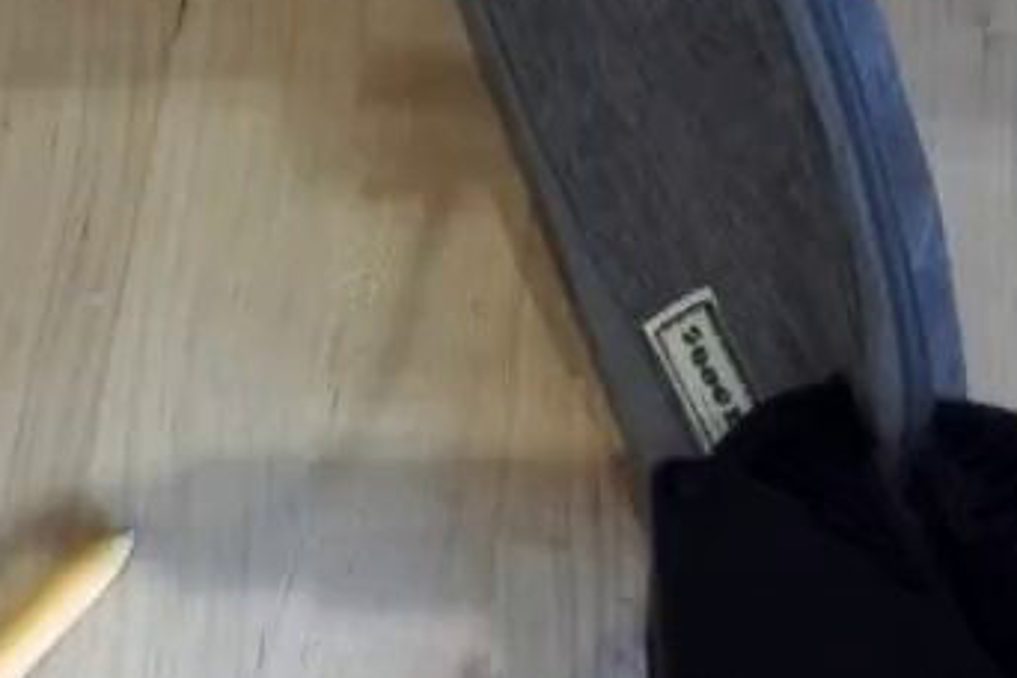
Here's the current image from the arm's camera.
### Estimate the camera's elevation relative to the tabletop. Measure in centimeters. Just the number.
26.2

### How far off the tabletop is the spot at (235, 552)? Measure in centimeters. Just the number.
0.0

